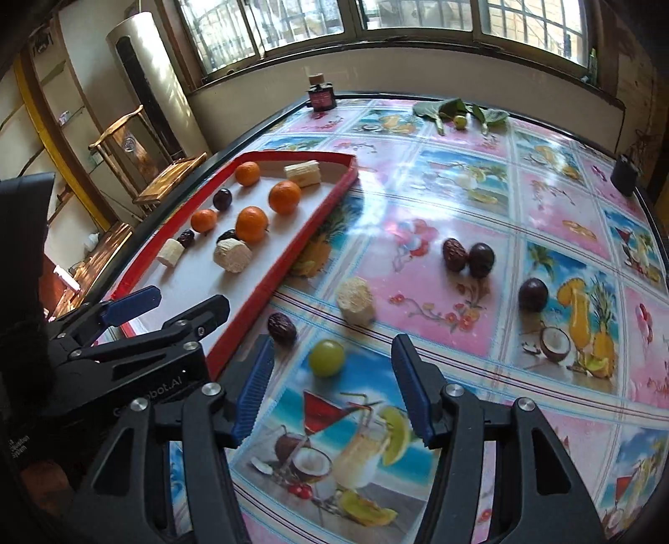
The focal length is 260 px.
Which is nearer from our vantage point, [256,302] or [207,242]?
[256,302]

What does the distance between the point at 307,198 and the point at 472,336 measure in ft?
0.73

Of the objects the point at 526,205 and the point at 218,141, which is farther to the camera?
the point at 218,141

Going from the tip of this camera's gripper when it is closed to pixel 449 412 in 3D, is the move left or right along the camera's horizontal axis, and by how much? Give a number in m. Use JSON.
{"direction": "right", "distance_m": 0.036}

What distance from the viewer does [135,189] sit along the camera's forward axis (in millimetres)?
1196

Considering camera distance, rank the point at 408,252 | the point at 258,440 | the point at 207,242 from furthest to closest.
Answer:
the point at 207,242 > the point at 408,252 > the point at 258,440

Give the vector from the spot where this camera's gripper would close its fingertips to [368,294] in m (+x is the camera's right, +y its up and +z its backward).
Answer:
(0.024, 0.024, -0.045)

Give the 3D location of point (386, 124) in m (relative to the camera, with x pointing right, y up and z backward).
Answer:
(0.095, 0.266, -0.388)

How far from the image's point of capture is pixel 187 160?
129.5 cm

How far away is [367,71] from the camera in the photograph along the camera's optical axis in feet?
3.08

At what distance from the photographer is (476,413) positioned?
0.06m

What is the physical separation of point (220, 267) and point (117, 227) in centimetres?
185.6

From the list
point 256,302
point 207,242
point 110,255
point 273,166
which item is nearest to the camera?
point 256,302

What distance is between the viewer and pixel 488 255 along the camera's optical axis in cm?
17.0

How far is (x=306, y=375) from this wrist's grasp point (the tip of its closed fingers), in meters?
0.06

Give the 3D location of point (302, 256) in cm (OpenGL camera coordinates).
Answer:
(-2.7, 1.8, -23.8)

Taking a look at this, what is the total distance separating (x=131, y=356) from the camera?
0.08 m

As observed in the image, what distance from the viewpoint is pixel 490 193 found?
0.24 meters

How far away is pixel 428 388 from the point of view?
7.6 centimetres

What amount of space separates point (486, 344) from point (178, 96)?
80.78 inches

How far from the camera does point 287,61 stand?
3.368 feet

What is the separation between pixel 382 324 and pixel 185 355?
0.442ft

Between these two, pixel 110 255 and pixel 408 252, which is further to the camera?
pixel 110 255

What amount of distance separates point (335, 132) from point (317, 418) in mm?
422

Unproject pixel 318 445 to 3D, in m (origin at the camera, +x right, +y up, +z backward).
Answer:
(-0.009, -0.109, -0.139)

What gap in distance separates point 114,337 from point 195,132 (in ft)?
6.05

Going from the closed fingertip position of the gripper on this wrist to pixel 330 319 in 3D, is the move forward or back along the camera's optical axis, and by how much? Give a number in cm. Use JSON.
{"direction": "forward", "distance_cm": 6.5}
